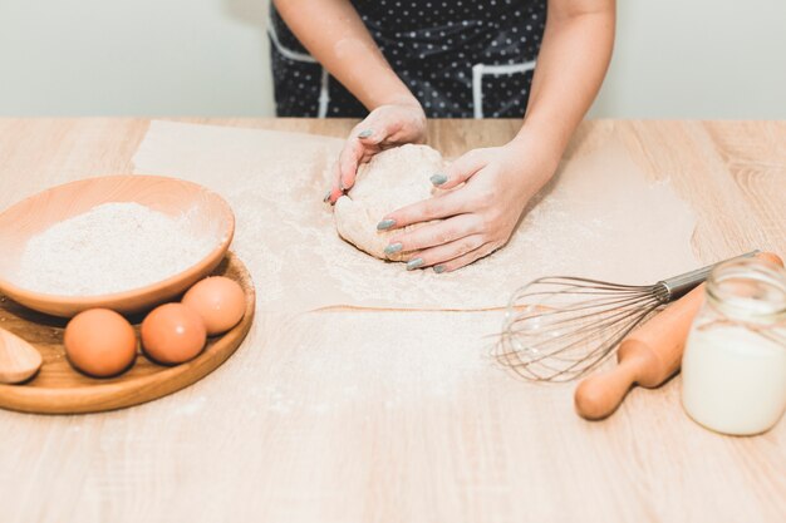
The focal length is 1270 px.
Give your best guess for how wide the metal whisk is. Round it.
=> ~3 inches
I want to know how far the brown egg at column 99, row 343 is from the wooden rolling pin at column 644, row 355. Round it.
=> ~16 inches
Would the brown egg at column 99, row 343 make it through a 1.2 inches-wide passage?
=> no
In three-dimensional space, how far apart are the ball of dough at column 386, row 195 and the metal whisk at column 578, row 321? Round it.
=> ~9 inches
